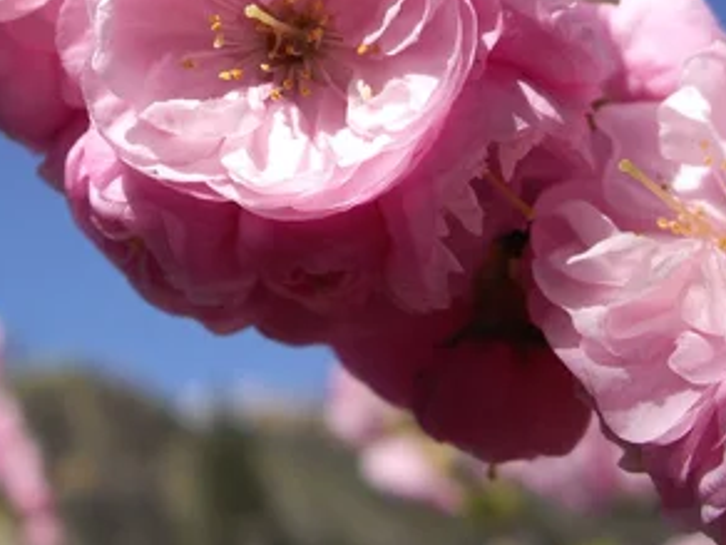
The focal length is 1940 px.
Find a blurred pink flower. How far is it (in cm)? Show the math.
Pixel: (583, 476)
Opposite edges: (498, 471), (650, 479)
Size in pixels = sqrt((650 - 498)**2 + (479 - 471)**2) = 152 px
Physical size ~ 2.5 cm
Distance = focal length * physical size / size in pixels = 1940 * 2.5 / 152 = 31.9 cm
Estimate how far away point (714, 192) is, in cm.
16.7
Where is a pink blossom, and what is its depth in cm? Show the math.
Pixel: (274, 31)
Opposite edges: (65, 11), (478, 55)
Size in pixels = sqrt((478 - 65)**2 + (55 - 11)**2) = 415 px
Physical size ~ 3.5 cm
Distance = focal length * physical size / size in pixels = 1940 * 3.5 / 415 = 16.4 cm
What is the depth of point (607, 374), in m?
0.164
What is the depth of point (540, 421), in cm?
17.2
